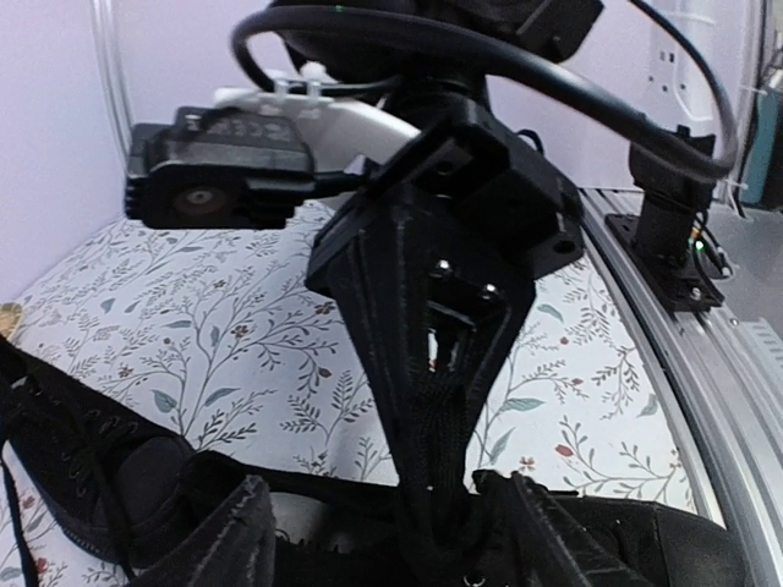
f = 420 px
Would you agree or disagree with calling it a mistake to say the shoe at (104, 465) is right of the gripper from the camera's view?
agree

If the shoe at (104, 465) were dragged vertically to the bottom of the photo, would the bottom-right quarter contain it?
no

